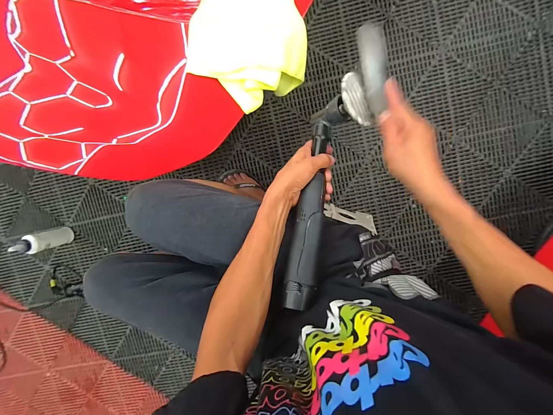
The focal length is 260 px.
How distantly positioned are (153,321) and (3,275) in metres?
1.057

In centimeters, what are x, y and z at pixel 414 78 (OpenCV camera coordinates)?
(44.1, -41.5, 83.8)

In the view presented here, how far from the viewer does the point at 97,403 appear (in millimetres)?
1112

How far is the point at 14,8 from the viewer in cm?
139.2

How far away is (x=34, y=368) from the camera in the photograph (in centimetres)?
116.3

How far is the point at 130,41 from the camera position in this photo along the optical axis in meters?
1.574

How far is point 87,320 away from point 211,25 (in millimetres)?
1185

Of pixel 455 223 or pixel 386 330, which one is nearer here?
pixel 386 330

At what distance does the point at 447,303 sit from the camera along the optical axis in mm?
880

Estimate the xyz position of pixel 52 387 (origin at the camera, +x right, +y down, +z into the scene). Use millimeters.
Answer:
(-977, 784, 1136)

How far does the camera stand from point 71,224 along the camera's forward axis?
3.325 feet

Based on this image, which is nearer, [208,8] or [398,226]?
[208,8]

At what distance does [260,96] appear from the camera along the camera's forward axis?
1.823 ft

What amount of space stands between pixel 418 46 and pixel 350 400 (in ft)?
3.236

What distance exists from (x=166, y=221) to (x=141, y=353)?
0.921 meters

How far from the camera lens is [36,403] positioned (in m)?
1.137

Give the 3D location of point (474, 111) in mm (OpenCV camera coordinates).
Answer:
(631, -306, 831)

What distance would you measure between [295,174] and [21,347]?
146.0 cm

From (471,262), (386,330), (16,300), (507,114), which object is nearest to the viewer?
(386,330)

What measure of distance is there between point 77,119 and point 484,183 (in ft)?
7.450

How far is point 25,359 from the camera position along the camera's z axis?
112.5 cm

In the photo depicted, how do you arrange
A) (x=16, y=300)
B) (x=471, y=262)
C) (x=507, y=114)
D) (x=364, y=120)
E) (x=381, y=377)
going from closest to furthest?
(x=381, y=377) < (x=471, y=262) < (x=364, y=120) < (x=507, y=114) < (x=16, y=300)

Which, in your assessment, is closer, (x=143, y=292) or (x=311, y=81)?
(x=143, y=292)
